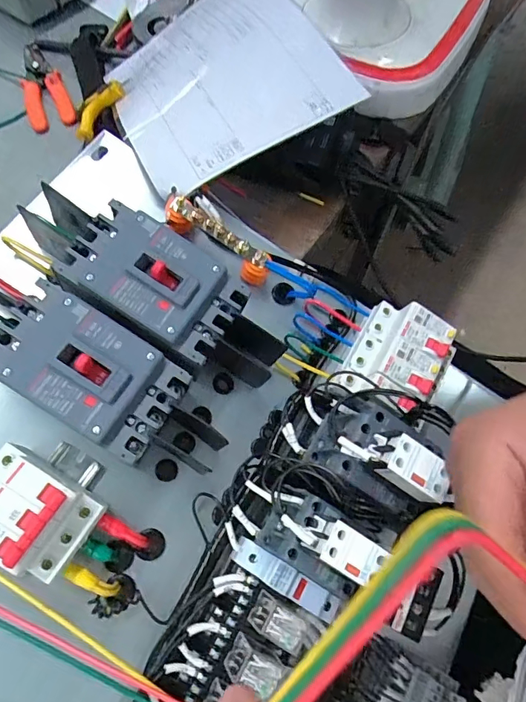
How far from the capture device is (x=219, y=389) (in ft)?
1.25

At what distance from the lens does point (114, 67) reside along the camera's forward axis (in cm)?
55.6

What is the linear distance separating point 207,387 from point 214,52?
1.100 feet

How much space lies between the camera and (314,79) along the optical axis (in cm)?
40.6

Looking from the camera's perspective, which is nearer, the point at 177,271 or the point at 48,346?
the point at 48,346

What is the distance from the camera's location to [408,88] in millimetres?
507

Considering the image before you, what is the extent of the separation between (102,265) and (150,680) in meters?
0.28

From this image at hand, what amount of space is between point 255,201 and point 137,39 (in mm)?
295

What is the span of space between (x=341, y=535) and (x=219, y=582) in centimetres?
10.8

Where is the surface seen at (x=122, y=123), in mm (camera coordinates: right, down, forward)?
(-141, -226, 441)

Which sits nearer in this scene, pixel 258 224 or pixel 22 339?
pixel 22 339

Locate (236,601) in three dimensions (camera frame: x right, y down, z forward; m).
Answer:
(-0.019, 0.177, 0.312)

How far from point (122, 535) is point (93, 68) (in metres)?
0.55

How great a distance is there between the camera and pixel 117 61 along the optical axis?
0.56m

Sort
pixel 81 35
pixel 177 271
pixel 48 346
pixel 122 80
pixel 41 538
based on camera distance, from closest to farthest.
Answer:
pixel 41 538, pixel 48 346, pixel 177 271, pixel 122 80, pixel 81 35

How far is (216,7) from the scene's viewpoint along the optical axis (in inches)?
19.18

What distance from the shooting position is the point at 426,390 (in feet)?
1.13

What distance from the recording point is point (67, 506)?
0.27 m

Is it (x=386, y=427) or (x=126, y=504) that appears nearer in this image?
(x=386, y=427)

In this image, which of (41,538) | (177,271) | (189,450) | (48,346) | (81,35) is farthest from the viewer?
(81,35)

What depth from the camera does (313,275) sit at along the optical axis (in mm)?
419

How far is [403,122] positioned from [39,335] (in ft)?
1.53

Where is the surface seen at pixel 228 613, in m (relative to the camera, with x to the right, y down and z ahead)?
(-0.025, 0.185, 0.310)
